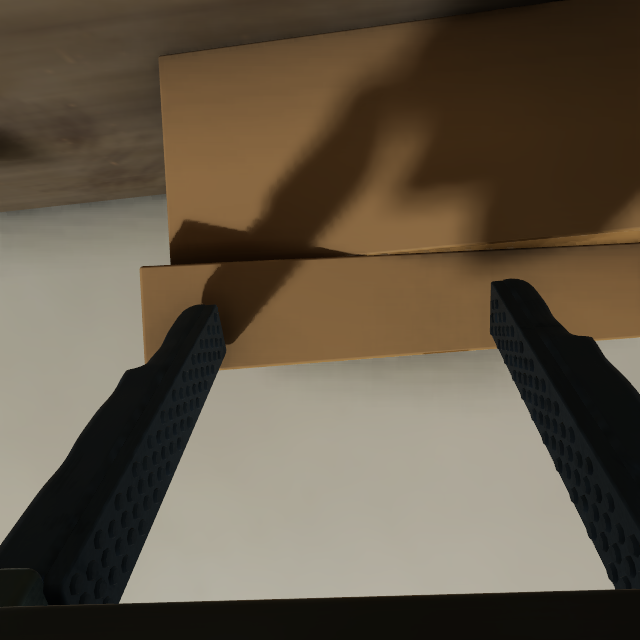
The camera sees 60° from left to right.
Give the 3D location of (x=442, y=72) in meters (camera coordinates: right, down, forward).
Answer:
(0.042, -0.084, 0.188)

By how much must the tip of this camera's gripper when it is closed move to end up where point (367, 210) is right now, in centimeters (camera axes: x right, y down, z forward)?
(0.6, -3.7, 2.1)

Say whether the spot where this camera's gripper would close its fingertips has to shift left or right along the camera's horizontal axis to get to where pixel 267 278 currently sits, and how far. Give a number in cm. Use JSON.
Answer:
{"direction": "left", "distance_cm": 2.7}

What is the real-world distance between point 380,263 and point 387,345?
28 millimetres

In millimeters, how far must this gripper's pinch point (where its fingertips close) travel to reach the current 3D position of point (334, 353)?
20

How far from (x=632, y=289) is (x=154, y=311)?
16.9 centimetres

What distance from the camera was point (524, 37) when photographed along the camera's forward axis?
18.6cm

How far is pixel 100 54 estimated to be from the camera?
0.646ft

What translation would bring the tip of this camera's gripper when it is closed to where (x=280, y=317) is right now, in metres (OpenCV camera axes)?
(-0.023, 0.000, 0.013)

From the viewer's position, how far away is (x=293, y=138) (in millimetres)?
193

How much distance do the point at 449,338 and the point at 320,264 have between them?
0.05 meters

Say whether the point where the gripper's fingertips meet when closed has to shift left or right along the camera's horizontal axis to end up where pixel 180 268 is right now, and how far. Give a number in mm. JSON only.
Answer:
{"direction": "left", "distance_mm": 55}

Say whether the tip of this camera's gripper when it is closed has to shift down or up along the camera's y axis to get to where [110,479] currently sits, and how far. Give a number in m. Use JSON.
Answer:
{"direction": "down", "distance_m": 0.029}

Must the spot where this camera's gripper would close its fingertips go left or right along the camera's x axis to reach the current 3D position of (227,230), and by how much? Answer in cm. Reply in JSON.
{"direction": "left", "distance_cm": 4.2}

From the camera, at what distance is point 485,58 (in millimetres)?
187

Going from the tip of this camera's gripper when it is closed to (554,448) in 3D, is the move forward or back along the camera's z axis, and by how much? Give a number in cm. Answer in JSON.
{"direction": "back", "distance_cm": 5.7}

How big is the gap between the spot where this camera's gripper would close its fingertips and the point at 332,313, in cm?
1.7

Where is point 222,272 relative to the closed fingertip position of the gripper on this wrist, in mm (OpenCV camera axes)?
(-42, -15, 11)

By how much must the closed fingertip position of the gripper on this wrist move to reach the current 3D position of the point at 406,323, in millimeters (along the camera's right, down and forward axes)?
(19, 2, 20)

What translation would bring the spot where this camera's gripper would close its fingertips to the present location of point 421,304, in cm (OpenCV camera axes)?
(2.5, -0.5, 2.1)
